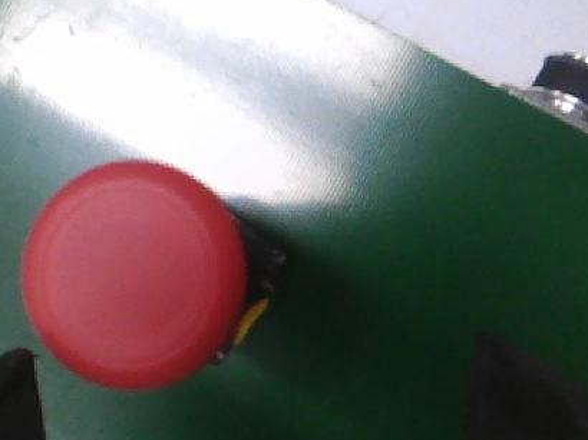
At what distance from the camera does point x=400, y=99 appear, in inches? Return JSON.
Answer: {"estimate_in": 7}
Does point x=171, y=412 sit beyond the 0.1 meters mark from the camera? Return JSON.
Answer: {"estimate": true}
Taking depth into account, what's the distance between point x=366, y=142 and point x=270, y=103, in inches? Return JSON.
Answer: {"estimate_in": 1}
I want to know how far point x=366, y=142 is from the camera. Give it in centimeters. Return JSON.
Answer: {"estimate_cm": 19}
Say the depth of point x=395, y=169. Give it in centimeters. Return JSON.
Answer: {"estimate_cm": 19}
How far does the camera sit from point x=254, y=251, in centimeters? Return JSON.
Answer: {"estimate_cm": 18}
